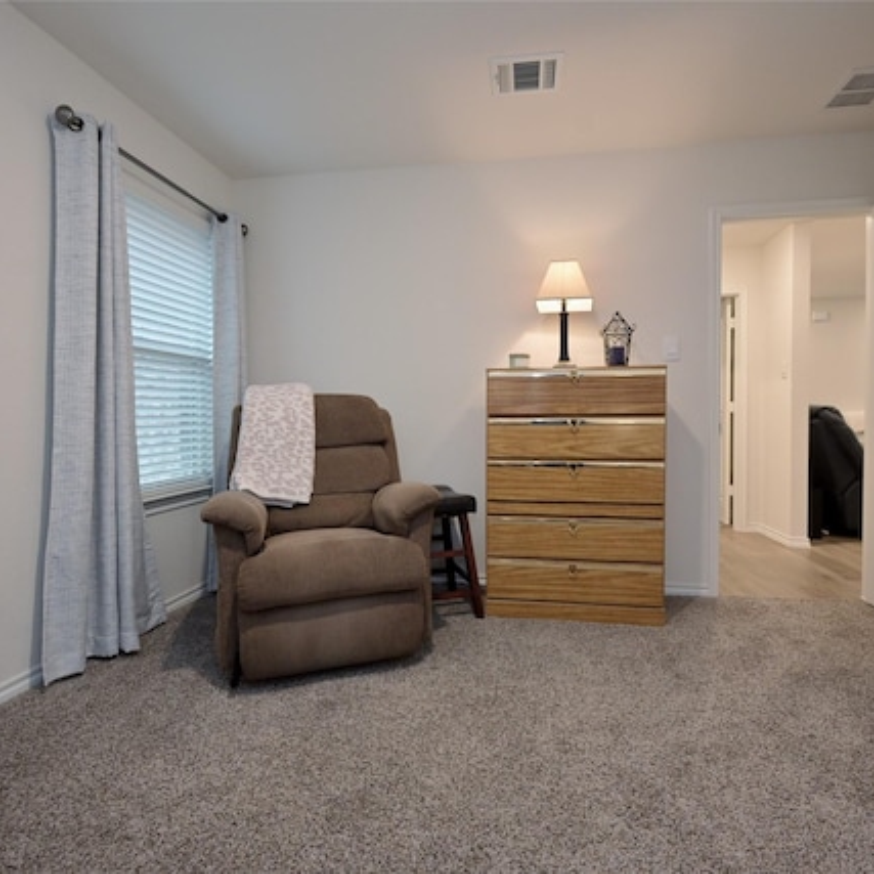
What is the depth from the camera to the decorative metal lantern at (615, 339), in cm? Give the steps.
Edges: (620, 312), (612, 366)
Actual span across the view ≈ 28.1 cm
Span in pixels = √((620 − 612)² + (366 − 312)²) = 55 px
Focal length ≈ 540 px
Distance = focal length × actual span ÷ span in pixels = 540 × 28.1 ÷ 55 = 275.9 cm
